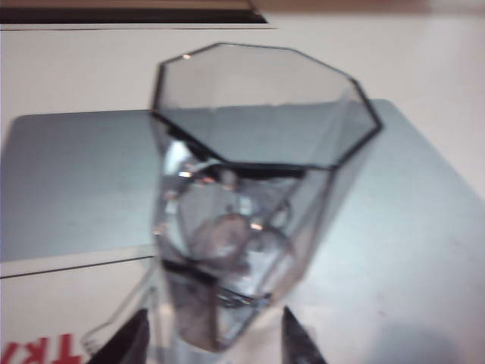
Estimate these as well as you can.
Q: you're the gripper. is the laptop at x=69, y=174 less than 31 cm from your fingertips?
A: yes
